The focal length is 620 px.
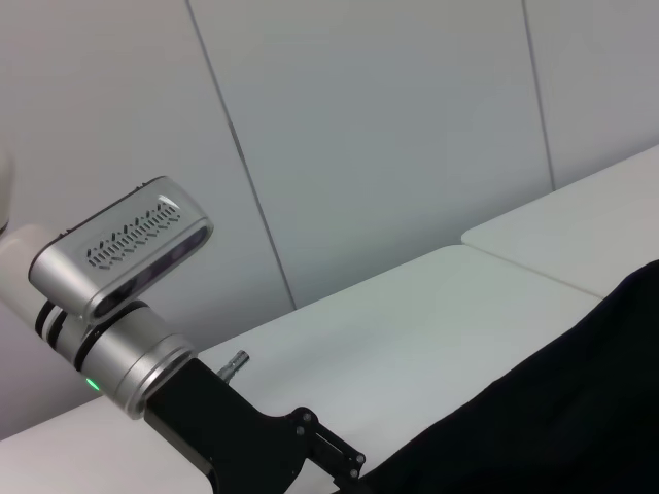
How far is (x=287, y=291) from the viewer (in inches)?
31.87

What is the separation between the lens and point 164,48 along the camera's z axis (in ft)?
2.245

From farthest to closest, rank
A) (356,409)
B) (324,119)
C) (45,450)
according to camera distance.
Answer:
1. (324,119)
2. (45,450)
3. (356,409)

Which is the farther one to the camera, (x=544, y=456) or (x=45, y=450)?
(x=45, y=450)

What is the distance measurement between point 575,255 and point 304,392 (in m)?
0.321

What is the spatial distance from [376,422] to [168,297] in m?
0.367

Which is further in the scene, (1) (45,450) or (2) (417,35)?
(2) (417,35)

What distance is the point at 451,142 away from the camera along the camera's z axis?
81.4cm

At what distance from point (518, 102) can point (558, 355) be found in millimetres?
432

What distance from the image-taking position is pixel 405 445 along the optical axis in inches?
17.87

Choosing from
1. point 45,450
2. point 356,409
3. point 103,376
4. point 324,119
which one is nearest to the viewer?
point 103,376

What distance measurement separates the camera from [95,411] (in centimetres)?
65.4

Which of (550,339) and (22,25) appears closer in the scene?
(550,339)

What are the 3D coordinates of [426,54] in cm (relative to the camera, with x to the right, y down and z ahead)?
(11.2, -23.9, 76.8)

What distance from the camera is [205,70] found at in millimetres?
703

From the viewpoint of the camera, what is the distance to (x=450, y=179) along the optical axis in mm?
829

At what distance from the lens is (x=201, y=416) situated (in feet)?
1.156

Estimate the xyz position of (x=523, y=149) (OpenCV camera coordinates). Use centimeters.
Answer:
(25.4, -13.5, 84.7)

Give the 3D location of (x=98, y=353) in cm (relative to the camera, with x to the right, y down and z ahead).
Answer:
(-13.4, 5.9, 35.5)

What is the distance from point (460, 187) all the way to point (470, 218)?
47 millimetres

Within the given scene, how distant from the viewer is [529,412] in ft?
1.468

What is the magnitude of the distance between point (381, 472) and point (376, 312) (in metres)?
0.256

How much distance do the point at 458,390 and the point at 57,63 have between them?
1.712ft
